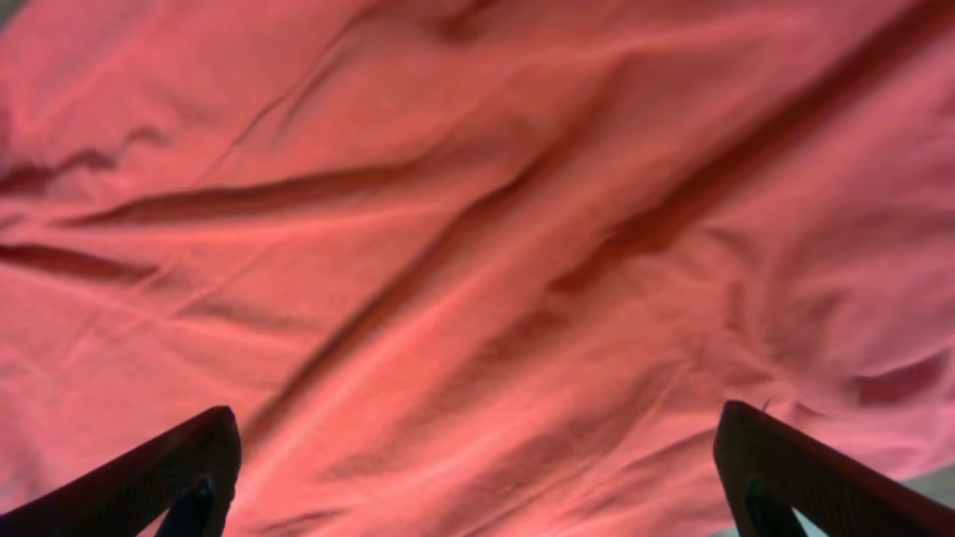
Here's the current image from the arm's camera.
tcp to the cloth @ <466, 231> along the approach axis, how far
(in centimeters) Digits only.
12.9

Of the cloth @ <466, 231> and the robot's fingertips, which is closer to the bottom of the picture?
the robot's fingertips

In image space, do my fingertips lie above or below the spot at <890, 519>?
above

